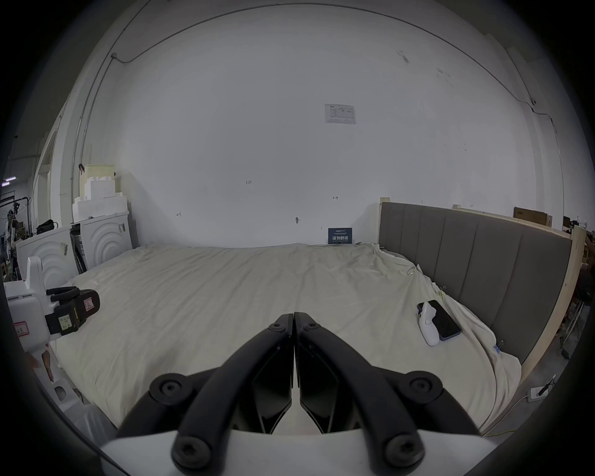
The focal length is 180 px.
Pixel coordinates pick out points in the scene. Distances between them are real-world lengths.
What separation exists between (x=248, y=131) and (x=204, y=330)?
124.1 cm

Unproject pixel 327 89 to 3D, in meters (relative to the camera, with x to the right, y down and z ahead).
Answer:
(0.221, -1.112, 0.996)

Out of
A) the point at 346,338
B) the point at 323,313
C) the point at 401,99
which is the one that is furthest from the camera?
the point at 401,99

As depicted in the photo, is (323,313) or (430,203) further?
(430,203)

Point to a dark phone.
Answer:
[445,320]

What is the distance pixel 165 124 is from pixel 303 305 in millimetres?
1784

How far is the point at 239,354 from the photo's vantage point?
0.061 m

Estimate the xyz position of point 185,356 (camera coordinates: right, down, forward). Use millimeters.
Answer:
(-265, 278, 298)

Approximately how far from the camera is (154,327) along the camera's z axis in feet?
1.181

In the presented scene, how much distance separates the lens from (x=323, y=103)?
1029 mm

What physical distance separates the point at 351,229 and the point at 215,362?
1150 millimetres

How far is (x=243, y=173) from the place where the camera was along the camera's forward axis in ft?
3.816

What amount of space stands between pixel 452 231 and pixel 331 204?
32.99 inches

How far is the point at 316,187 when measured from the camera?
117.9 centimetres

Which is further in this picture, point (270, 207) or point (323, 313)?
point (270, 207)

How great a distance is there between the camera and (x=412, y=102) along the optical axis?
0.972 meters

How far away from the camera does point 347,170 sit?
1145 millimetres

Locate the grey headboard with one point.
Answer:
(482, 257)

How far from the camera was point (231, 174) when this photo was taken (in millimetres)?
1165
